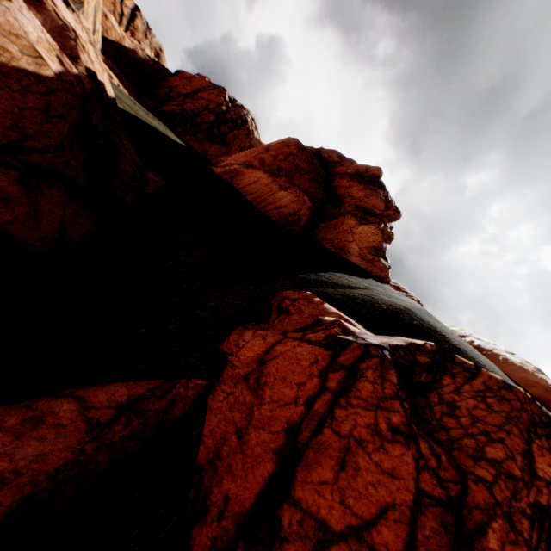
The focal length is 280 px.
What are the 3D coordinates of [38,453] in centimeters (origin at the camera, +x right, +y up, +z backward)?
(-282, -211, -327)

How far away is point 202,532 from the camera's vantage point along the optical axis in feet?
10.4

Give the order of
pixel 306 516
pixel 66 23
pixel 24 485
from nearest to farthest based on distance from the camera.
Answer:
pixel 306 516 → pixel 24 485 → pixel 66 23

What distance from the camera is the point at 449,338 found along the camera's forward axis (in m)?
7.06

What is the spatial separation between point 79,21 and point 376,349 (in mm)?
17993

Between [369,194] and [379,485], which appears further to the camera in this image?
[369,194]

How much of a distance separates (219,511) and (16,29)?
380 inches

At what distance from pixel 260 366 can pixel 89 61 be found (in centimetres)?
1074

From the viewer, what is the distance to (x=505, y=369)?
7305 mm

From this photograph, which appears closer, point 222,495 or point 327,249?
point 222,495

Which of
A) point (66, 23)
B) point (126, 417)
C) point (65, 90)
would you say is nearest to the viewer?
point (126, 417)

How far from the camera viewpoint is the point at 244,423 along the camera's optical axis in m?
3.97

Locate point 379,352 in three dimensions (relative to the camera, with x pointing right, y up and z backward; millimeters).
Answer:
(1519, -1129, -4035)

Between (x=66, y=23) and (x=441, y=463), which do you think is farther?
(x=66, y=23)

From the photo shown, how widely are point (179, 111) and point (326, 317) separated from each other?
31622 millimetres

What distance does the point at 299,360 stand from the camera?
14.5 feet

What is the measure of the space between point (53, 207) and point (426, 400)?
834 centimetres

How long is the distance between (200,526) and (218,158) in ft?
105

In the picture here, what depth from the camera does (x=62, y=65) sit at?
6938 mm

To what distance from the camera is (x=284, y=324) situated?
18.7 feet

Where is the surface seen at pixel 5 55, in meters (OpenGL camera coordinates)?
(-5.56, 4.53, -5.68)

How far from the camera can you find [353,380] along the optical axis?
12.5 feet

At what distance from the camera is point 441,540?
2613 millimetres
